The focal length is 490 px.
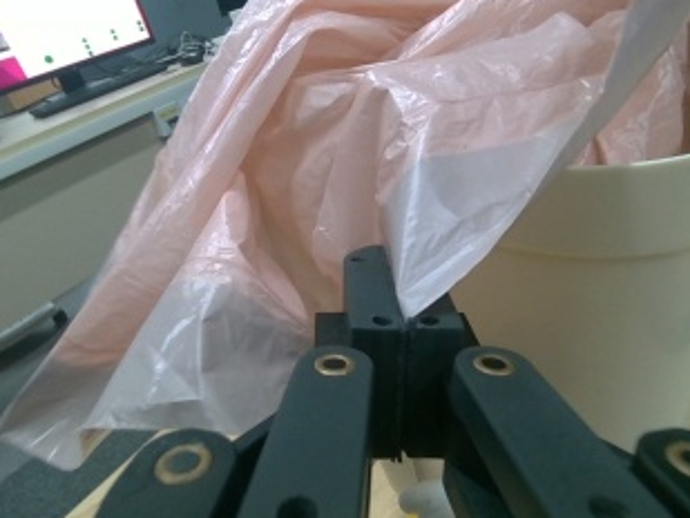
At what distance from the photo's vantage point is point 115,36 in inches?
63.40

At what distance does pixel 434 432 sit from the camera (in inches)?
3.25

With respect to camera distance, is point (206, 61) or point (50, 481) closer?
point (50, 481)

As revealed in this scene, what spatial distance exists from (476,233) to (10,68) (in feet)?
5.825

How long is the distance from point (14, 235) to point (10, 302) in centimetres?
18.4

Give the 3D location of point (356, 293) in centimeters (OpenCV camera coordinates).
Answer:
(0.2, 0.6, 8.9)

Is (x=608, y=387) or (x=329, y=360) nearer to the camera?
(x=329, y=360)

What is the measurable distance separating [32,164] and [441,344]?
139.2 centimetres

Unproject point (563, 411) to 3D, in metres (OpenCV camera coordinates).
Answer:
(0.027, 0.019, 0.060)

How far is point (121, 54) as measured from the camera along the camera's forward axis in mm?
1815

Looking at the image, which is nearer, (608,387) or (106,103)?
(608,387)

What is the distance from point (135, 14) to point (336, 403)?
1936 millimetres

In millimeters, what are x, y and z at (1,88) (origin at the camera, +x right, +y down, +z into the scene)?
(-1031, -512, 1413)

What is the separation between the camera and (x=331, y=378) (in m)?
0.067

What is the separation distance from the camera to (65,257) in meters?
1.330

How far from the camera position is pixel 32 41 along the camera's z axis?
56.73 inches

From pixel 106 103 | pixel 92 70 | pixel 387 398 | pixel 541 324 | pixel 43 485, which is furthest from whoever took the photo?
pixel 92 70

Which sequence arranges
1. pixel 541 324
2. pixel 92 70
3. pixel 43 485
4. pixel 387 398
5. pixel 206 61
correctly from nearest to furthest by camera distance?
pixel 387 398
pixel 541 324
pixel 43 485
pixel 206 61
pixel 92 70

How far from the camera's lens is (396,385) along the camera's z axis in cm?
8.1

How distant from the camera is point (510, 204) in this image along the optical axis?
0.091 meters

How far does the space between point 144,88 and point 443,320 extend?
1.571 meters

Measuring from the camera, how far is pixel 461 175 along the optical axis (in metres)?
0.095

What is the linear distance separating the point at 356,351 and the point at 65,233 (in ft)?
4.806
